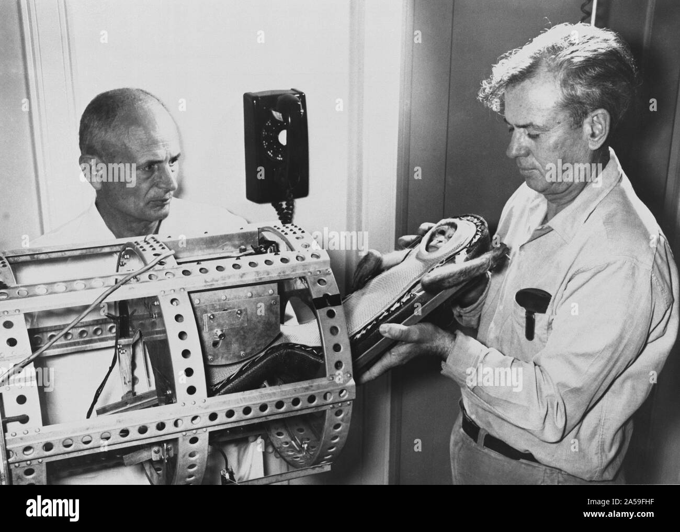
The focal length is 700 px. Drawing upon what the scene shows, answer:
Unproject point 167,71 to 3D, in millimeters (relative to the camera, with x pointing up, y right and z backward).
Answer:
(363, -322, -1312)

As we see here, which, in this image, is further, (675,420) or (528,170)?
(675,420)

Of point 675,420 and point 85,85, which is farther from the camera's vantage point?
point 675,420

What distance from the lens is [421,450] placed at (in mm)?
1763

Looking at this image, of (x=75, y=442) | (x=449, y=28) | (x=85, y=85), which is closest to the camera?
(x=75, y=442)

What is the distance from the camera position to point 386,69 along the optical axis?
1535 mm

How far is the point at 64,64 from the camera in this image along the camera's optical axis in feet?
4.06

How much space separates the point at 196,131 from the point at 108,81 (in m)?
0.18

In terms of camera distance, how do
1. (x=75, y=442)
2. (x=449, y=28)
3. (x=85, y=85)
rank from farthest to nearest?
(x=449, y=28) → (x=85, y=85) → (x=75, y=442)

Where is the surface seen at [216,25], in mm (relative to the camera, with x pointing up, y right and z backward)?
(459, -237, -1343)

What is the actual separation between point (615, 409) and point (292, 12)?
99 cm

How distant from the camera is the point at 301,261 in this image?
1.15 m

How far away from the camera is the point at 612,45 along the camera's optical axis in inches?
54.3

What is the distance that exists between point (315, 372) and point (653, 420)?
928 millimetres

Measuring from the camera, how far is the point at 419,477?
1.76 meters

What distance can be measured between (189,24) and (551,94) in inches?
27.2

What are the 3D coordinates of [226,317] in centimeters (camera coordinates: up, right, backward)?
(-8, -18, -113)

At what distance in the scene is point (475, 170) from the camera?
5.21ft

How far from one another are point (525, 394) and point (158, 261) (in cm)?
70

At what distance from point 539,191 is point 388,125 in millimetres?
366

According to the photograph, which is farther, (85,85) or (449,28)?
(449,28)

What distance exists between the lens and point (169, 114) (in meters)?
1.33

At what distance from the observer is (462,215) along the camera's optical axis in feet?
4.85
